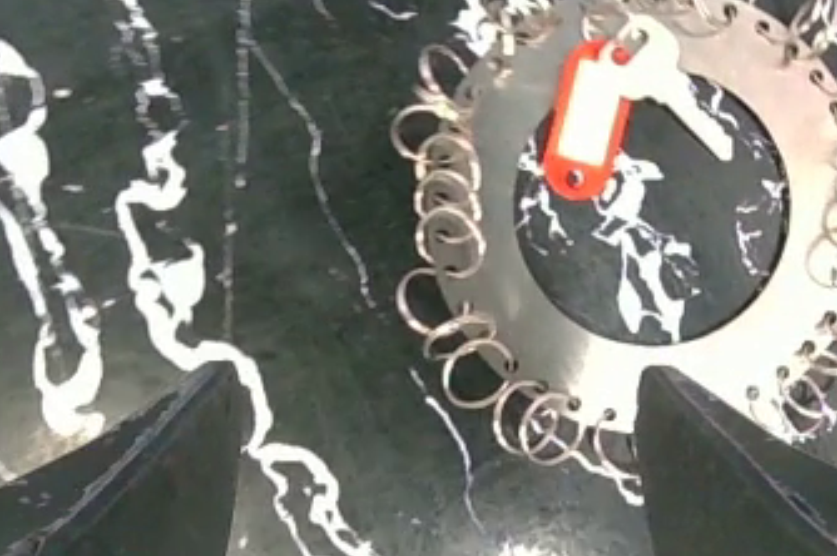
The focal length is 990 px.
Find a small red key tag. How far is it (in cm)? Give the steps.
Location: (592, 106)
Edges: (571, 200), (606, 43)
Apparent span = √((606 − 571)² + (200 − 43)²) = 161 px
Real span ≈ 4.9 cm
Depth = focal length × real span ÷ apparent span = 990 × 4.9 ÷ 161 = 30.1 cm
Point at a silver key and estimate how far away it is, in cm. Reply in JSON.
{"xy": [652, 76], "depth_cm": 30.2}
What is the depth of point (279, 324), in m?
0.301
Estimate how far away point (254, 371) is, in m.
0.300
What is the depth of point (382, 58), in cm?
30.2
